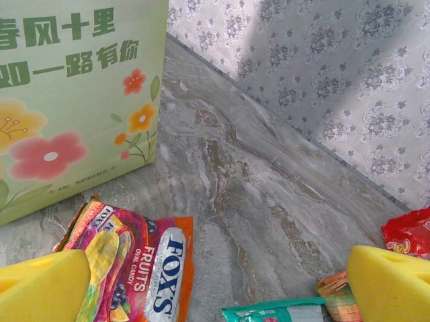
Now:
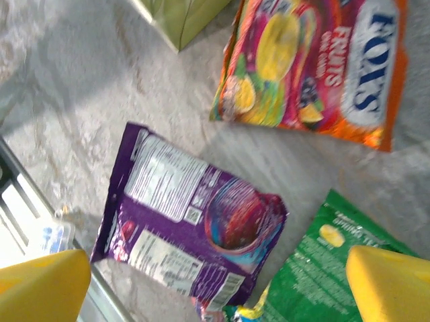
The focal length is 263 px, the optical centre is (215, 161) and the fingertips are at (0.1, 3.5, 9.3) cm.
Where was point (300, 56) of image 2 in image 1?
[116, 265]
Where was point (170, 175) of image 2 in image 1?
out of view
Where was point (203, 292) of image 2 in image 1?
out of view
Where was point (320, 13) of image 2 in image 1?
[134, 235]
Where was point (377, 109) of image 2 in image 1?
[170, 311]
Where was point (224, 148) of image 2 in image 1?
out of view
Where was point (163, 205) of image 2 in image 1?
out of view
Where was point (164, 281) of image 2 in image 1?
out of view
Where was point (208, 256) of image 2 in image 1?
out of view
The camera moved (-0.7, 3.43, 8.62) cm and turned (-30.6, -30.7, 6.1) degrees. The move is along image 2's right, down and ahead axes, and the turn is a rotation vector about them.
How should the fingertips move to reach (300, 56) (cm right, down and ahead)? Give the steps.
Match in image 1: (116, 265)
Lens distortion: small
With the camera's turn undone = (116, 265) rotated by (30.6, 30.7, -6.1) degrees = (269, 117)
Parallax in y = 117 - 56 = 61 px
Pixels from centre = 117 - 161 = -44 px
Depth = (focal length * move down - pixels from centre * move ahead) / parallax = (263 * 3.43 - (-44) * 8.62) / 61 = (902.09 - (-379.28)) / 61 = 1281.37 / 61 = 21.0 cm
Right of the camera = (x - centre x) * depth / focal length = (300 - 215) * 21.0 / 263 = 6.8 cm
Down from the camera = (y - centre y) * depth / focal length = (56 - 161) * 21.0 / 263 = -8.4 cm
Offset = (right, down, depth) - fingertips = (6.8, -8.4, 21.0) - (0.1, 3.5, 9.3) = (6.7, -11.9, 11.7) cm
Between the fingers? no
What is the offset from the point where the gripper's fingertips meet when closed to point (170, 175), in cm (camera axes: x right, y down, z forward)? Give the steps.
Match in image 1: out of view, so can't triangulate
Depth: about 22.0 cm
Right of the camera = (x - centre x) * depth / focal length = (170 - 215) * 22.0 / 263 = -3.8 cm
Down from the camera = (y - centre y) * depth / focal length = (175 - 161) * 22.0 / 263 = 1.2 cm
Offset = (right, down, depth) - fingertips = (-3.8, 1.2, 22.0) - (0.1, 3.5, 9.3) = (-3.9, -2.3, 12.7) cm
Between the fingers? no
